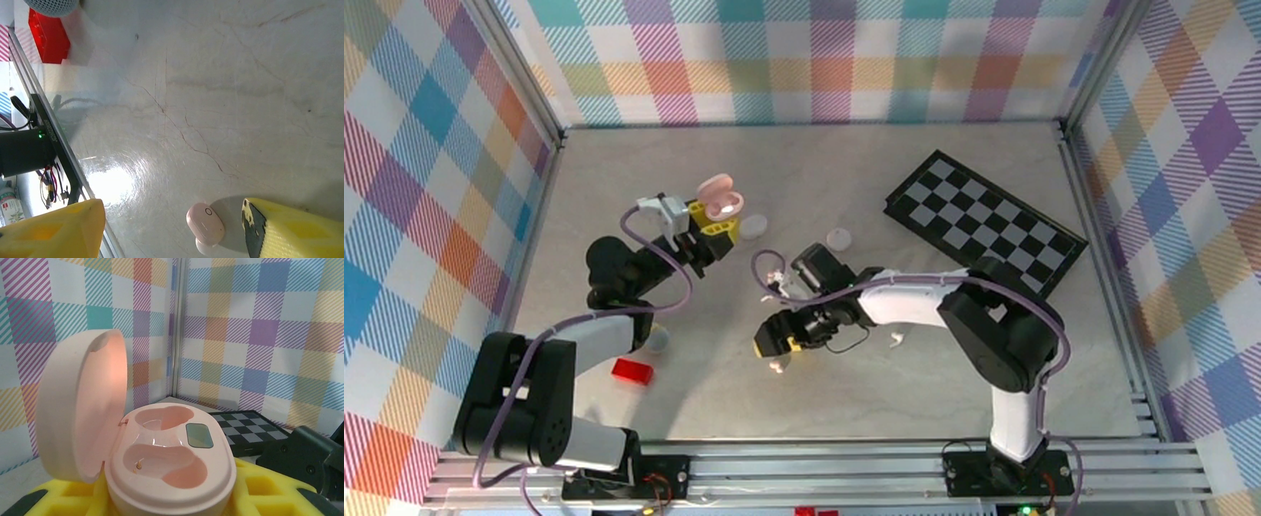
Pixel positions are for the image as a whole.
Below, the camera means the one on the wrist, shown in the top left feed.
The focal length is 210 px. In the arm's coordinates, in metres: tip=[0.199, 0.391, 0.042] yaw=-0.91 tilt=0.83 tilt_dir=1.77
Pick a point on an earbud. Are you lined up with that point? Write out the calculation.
Earbud: pixel (205, 223)
Spot straight below the gripper: (211, 189)
Gap right in the picture ~ 0.001 m
Gap up in the picture ~ -0.016 m
Picture right, in the arm's axes = (cos(yaw), sin(yaw)) = (cos(-0.91), sin(-0.91)) = (0.614, -0.790)
Picture up, in the arm's axes = (-sin(yaw), cos(yaw)) = (0.790, 0.614)
Move = gap right * picture right + gap up * picture up = 0.001 * (0.614, -0.790) + (-0.016) * (0.790, 0.614) = (-0.012, -0.011) m
Goal = tip + move = (0.199, 0.391) + (-0.012, -0.011) = (0.187, 0.380) m
Distance to move = sqrt((-0.012)**2 + (-0.011)**2) = 0.016 m
Lined up (within 0.02 m)? 0.016 < 0.02, so yes
